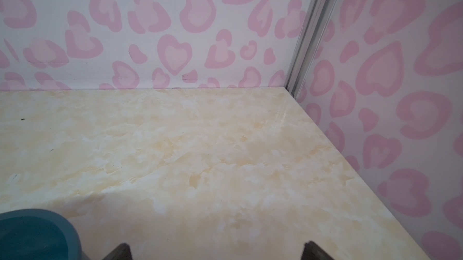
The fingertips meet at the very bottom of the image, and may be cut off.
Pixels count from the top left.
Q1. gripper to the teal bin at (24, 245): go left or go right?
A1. Left

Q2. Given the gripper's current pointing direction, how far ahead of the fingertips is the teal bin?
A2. 0.034 meters

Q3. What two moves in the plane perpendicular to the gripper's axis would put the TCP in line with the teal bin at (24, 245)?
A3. Left: 0.154 meters, then down: 0.039 meters

